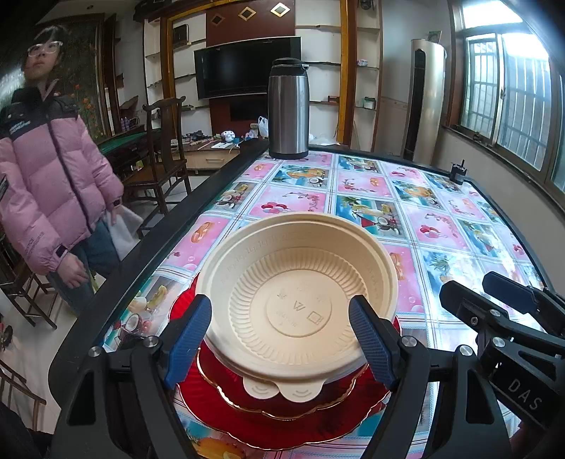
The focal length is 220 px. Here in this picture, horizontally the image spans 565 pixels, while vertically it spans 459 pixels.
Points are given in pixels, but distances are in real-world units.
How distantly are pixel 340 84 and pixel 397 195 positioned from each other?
206.9 centimetres

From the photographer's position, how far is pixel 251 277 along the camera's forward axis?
0.197 metres

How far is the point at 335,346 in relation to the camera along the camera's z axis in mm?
142

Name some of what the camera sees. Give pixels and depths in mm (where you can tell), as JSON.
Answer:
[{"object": "steel thermos", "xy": [288, 109], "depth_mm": 535}, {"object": "cream bowl", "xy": [300, 293], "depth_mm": 188}, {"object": "pink jacket", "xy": [46, 177]}]

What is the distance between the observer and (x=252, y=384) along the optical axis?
0.101 metres

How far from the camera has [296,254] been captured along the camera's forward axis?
208 millimetres

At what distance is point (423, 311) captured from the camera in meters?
0.216

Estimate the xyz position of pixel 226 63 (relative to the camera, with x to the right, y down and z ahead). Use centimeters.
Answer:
(-60.7, -196.9, 179.5)

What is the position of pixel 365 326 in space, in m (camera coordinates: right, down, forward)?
(0.040, 0.041, 0.091)

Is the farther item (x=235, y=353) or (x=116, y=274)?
(x=116, y=274)

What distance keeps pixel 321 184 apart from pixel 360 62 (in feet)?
6.879

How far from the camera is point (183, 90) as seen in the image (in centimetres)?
214.7

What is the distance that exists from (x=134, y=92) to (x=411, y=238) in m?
3.772

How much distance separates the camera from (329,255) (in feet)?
0.647

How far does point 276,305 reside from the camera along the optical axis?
18.3 cm

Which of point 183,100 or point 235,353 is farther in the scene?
point 183,100

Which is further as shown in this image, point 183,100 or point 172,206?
point 172,206

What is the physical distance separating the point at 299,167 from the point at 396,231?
31.9cm
